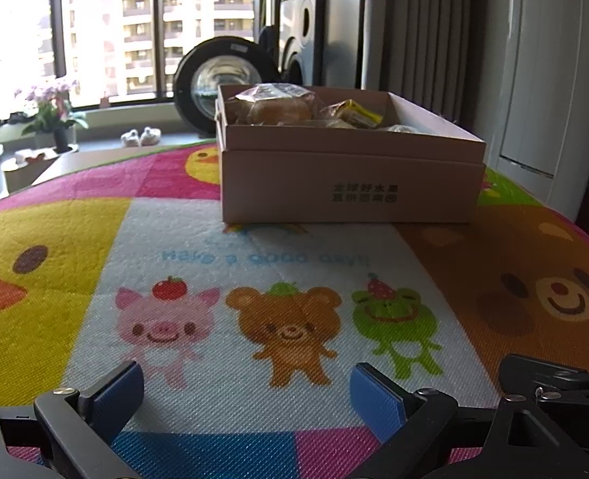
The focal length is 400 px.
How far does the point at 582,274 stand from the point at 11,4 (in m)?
3.11

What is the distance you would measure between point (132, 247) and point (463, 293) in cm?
20.7

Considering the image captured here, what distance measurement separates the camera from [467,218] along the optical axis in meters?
0.31

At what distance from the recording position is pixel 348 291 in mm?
221

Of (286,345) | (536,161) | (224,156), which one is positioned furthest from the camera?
(536,161)

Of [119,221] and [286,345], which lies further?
[119,221]

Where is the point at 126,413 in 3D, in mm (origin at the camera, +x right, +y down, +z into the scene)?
(-56, 58, 118)

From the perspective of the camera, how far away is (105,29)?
219.9 centimetres

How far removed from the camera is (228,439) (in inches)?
5.25

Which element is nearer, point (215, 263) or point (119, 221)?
point (215, 263)

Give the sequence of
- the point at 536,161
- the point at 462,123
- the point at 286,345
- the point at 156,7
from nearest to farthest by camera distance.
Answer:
1. the point at 286,345
2. the point at 536,161
3. the point at 462,123
4. the point at 156,7

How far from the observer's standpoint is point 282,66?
5.753 ft

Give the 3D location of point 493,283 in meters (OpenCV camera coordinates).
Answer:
(0.129, 0.025, 0.236)

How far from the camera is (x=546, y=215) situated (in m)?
0.34

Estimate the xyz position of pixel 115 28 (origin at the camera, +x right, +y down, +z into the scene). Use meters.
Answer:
(-1.127, -1.436, 2.214)

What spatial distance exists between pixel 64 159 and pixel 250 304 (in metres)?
0.36

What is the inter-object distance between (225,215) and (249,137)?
0.187 feet

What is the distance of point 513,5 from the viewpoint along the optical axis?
0.68 meters

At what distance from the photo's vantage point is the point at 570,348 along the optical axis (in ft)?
0.61

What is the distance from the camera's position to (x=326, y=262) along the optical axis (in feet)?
0.81

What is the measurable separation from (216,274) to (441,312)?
0.421ft

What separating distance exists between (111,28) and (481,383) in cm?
282.2
